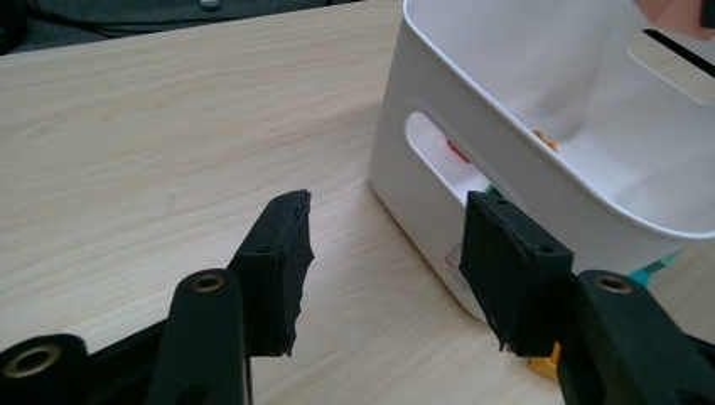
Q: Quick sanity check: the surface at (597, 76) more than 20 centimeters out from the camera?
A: yes
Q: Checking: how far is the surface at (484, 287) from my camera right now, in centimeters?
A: Close to 8.7 centimeters.
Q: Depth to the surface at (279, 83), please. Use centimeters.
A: Roughly 36.4 centimeters.
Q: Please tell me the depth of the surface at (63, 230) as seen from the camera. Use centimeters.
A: I'd say 24.8 centimeters.
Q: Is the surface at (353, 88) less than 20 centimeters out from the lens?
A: no
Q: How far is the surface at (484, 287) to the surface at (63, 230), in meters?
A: Straight line: 0.282 meters.
